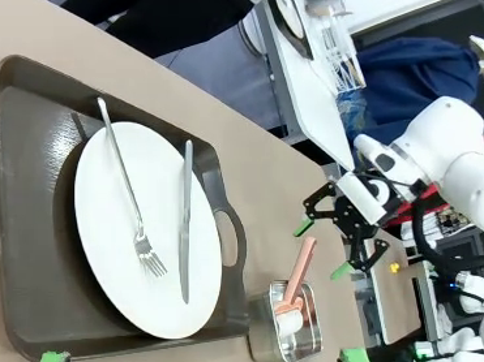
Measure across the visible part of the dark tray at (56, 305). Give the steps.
Real size ~ 28.0 cm
Edges: (104, 93), (132, 351)
Size in the image = sqrt((132 - 104)**2 + (351 - 93)**2) = 260 px
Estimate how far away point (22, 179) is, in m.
0.42
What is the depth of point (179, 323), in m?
0.53
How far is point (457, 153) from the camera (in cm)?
63.8
